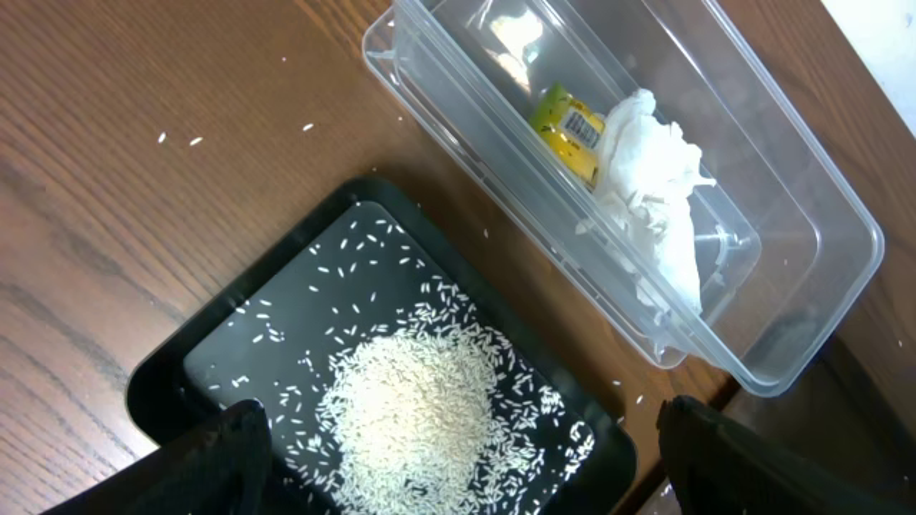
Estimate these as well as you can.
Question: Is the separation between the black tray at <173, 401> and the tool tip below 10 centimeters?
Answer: No.

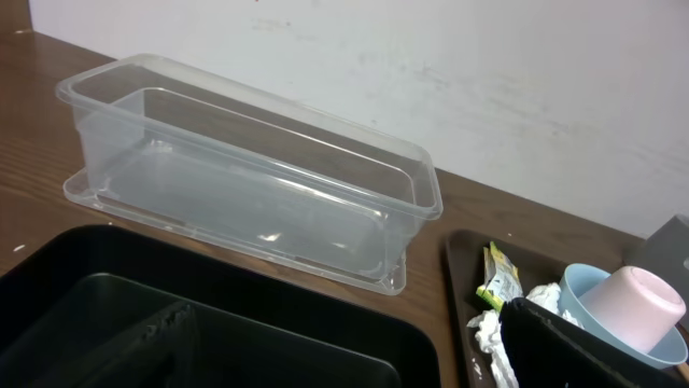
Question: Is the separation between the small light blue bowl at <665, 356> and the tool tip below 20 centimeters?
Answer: No.

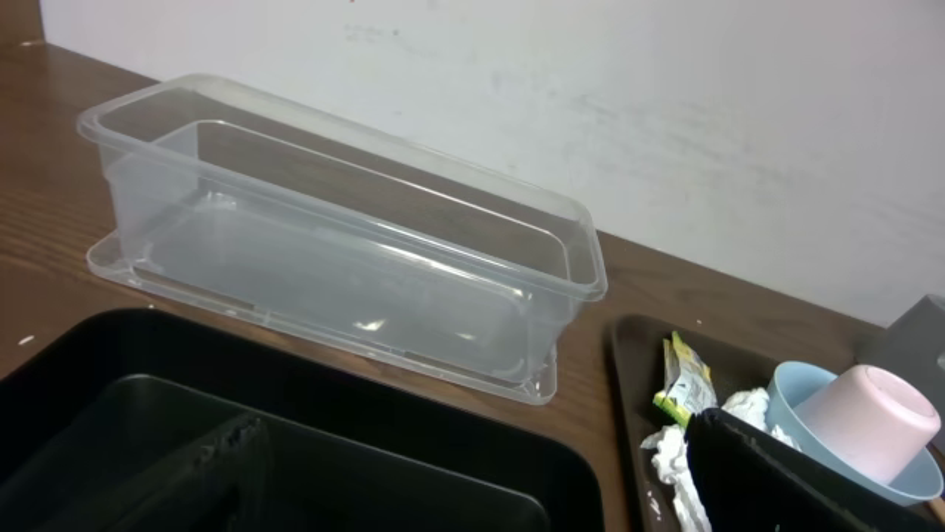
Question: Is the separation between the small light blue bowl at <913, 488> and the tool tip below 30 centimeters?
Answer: No.

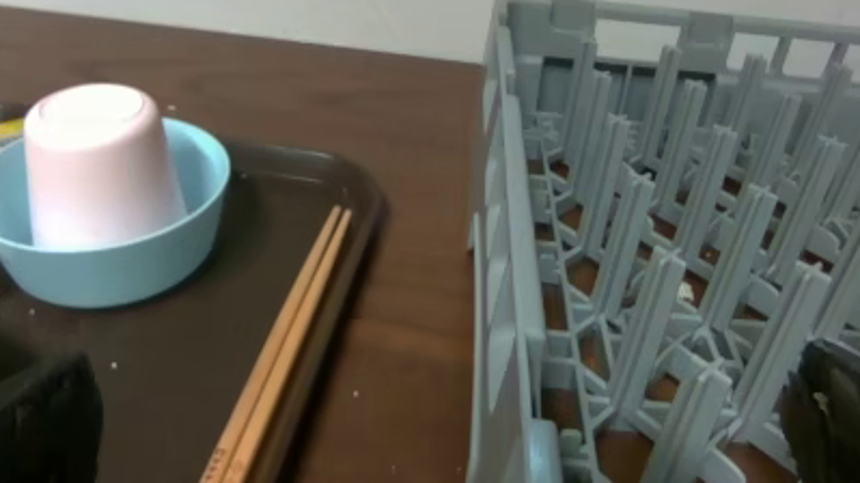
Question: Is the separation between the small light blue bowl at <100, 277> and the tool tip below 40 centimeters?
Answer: Yes.

